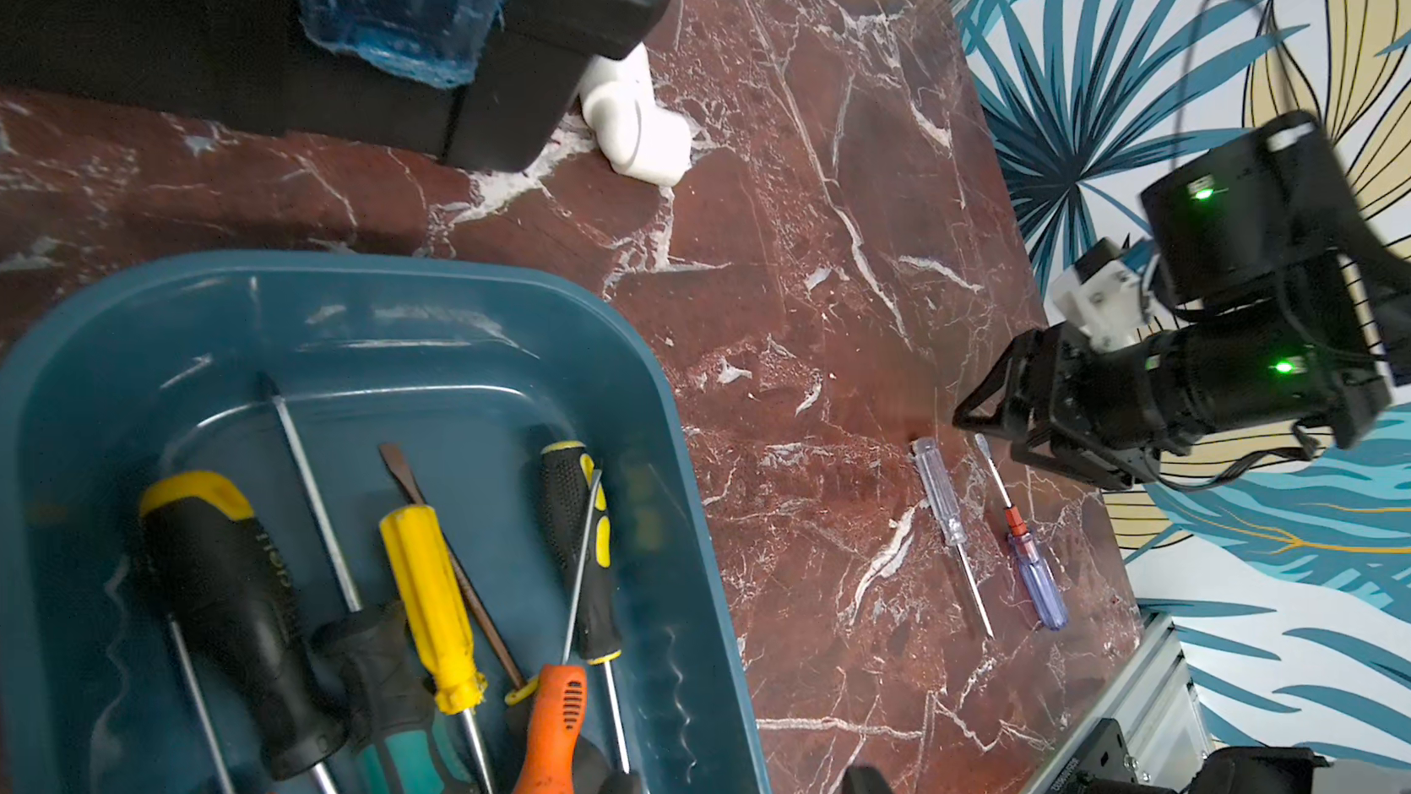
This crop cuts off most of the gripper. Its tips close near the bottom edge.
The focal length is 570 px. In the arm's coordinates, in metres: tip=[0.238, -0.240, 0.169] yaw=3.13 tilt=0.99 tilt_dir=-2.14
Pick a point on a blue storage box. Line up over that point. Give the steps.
Blue storage box: at (469, 363)
Where the gripper would land: (486, 725)
Error right in the image ~ -0.026 m
Error up in the image ~ 0.124 m
Image right, in the arm's axes = (cos(yaw), sin(yaw)) = (cos(3.13), sin(3.13)) = (-1.000, 0.012)
Image up, in the arm's axes = (-sin(yaw), cos(yaw)) = (-0.012, -1.000)
Move = error right * image right + error up * image up = -0.026 * (-1.000, 0.012) + 0.124 * (-0.012, -1.000) = (0.025, -0.124) m
Goal = tip + move = (0.238, -0.240) + (0.025, -0.124) = (0.263, -0.364) m
Length of the move = sqrt(0.025**2 + (-0.124)**2) = 0.126 m
Already lined up (within 0.02 m)? 0.126 >= 0.02, so no
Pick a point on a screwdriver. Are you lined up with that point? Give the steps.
Screwdriver: at (215, 557)
Where the gripper would land: (486, 725)
Error right in the image ~ -0.084 m
Error up in the image ~ 0.046 m
Image right, in the arm's axes = (cos(yaw), sin(yaw)) = (cos(3.13), sin(3.13)) = (-1.000, 0.012)
Image up, in the arm's axes = (-sin(yaw), cos(yaw)) = (-0.012, -1.000)
Move = error right * image right + error up * image up = -0.084 * (-1.000, 0.012) + 0.046 * (-0.012, -1.000) = (0.083, -0.047) m
Goal = tip + move = (0.238, -0.240) + (0.083, -0.047) = (0.321, -0.287) m
Length of the move = sqrt(0.083**2 + (-0.047)**2) = 0.095 m
Lined up (within 0.02 m)? 0.095 >= 0.02, so no
